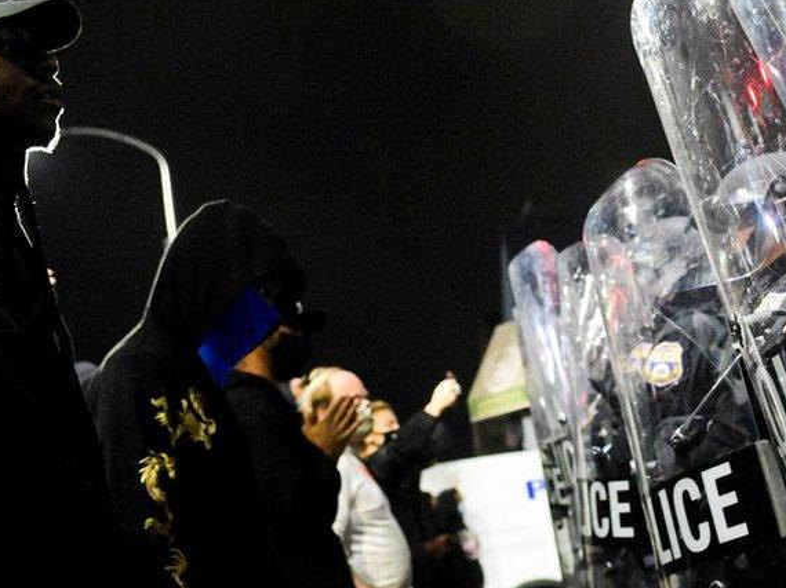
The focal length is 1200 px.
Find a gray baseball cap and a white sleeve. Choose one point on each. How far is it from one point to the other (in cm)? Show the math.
Gray baseball cap: at (31, 10), depth ≈ 163.8 cm
White sleeve: at (344, 501), depth ≈ 319.5 cm
Gap in the image plane ≈ 106.8 cm
Depth gap = 319.5 - 163.8 = 155.7 cm
Straight-line distance = √(gap in the image plane² + depth gap²) = √(106.8² + 155.7²) = 188.8 cm
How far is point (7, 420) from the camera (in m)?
1.33
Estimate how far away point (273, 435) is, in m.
2.35
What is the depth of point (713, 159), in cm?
153.8
